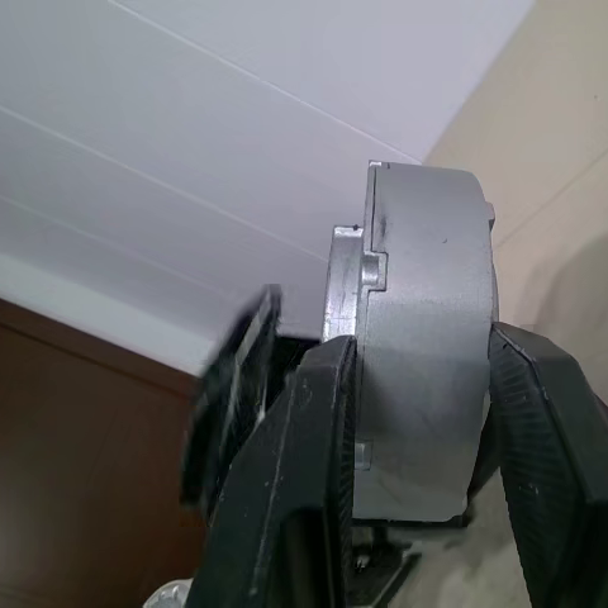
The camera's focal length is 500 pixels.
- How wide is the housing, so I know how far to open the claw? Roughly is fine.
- Roughly 1 in
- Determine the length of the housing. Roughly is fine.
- Roughly 3 in
